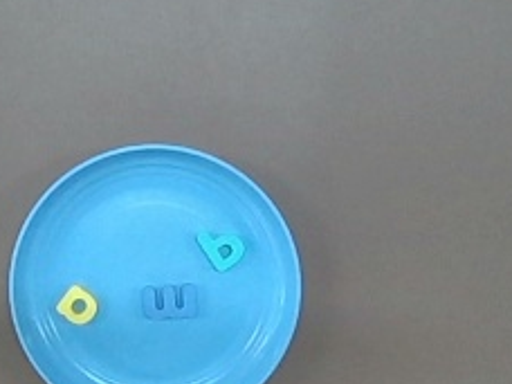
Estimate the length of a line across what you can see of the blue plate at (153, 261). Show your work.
Real span ≈ 19.7 cm
Opposite edges: (10, 287), (299, 287)
Apparent span = 299 − 10 = 289 px
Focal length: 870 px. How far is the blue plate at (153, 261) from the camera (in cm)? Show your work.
Distance from the camera = focal length × real span / apparent span = 870 × 19.7 / 289 = 59.3 cm
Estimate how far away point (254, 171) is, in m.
0.602
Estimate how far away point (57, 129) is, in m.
0.597
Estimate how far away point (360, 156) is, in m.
0.599
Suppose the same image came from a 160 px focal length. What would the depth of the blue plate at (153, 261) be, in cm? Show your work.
Distance from the camera = focal length × real span / apparent span = 160 × 19.7 / 289 = 10.9 cm
